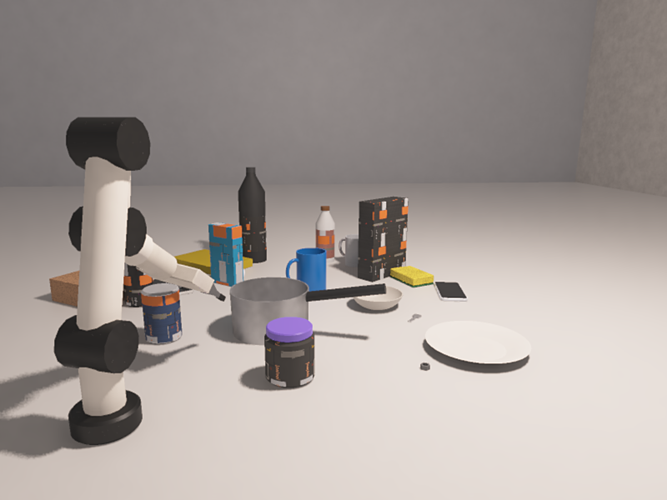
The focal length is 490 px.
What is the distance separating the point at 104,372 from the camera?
665mm

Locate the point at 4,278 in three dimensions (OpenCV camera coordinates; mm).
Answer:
(-965, 84, 1423)

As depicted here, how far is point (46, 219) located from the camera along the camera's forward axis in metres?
2.362

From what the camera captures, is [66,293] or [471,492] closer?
[471,492]

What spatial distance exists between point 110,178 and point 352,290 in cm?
51.2

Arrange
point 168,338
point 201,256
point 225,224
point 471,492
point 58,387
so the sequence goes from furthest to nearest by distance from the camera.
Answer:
point 201,256 → point 225,224 → point 168,338 → point 58,387 → point 471,492

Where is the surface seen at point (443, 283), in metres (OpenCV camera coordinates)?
(0.310, 0.096, 1.373)

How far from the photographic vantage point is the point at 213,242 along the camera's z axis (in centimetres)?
136.2

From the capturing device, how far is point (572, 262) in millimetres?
1643

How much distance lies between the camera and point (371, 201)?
1394 mm

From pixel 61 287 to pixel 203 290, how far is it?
0.568m

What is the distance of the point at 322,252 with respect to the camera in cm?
134.6

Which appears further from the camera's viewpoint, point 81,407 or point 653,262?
point 653,262

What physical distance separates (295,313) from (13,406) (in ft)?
1.641

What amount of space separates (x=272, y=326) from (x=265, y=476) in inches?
10.62

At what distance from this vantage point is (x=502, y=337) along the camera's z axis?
1.013m

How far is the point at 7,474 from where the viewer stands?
0.616 metres

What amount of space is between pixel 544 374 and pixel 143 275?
2.994 feet

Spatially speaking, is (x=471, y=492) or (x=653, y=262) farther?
(x=653, y=262)

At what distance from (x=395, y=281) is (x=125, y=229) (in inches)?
34.78

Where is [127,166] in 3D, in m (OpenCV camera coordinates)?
(-0.282, -0.114, 0.662)

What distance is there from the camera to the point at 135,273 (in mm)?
1173

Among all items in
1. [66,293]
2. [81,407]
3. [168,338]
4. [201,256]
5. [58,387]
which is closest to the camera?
[81,407]
